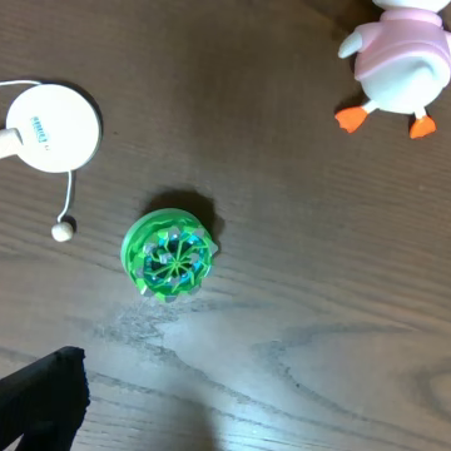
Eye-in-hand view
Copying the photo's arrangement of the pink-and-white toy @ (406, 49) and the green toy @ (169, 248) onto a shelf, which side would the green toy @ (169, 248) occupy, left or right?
left

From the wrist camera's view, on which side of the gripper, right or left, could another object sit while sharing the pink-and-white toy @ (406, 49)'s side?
right

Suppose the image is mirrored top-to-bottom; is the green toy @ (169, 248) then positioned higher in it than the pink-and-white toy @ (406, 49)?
yes

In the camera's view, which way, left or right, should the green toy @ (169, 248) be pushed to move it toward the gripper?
right

